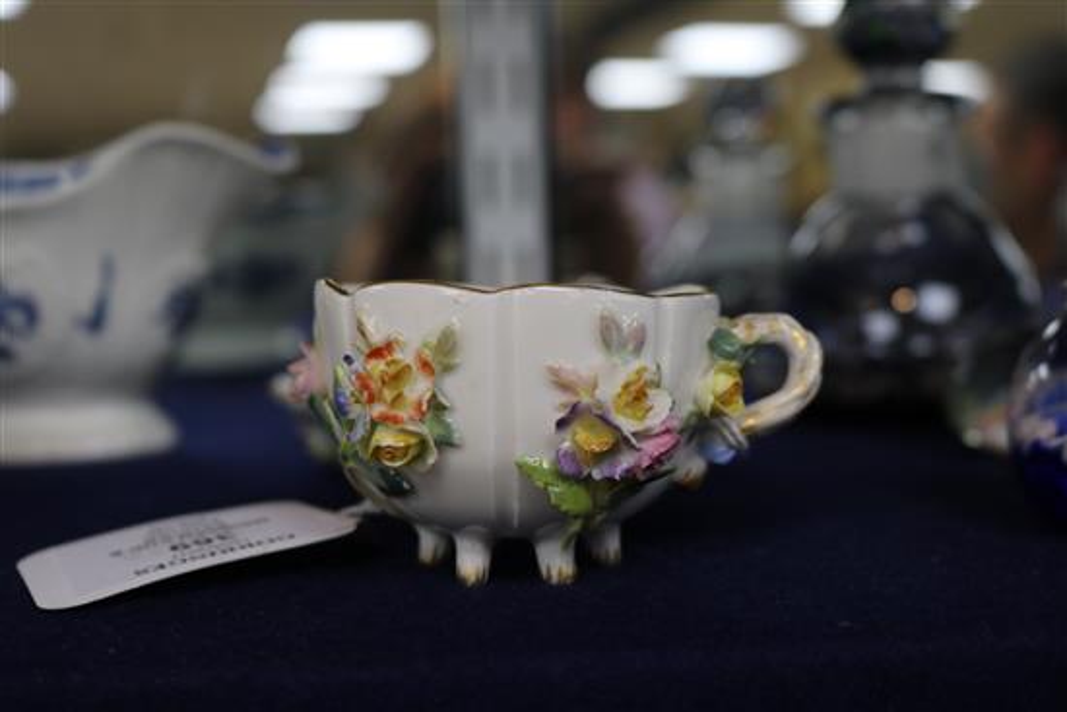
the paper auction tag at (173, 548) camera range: 36.1 cm
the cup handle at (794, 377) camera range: 36.3 cm
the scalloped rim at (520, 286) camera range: 33.7 cm
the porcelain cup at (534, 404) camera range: 33.6 cm
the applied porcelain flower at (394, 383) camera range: 33.7 cm
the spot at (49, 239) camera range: 47.3 cm
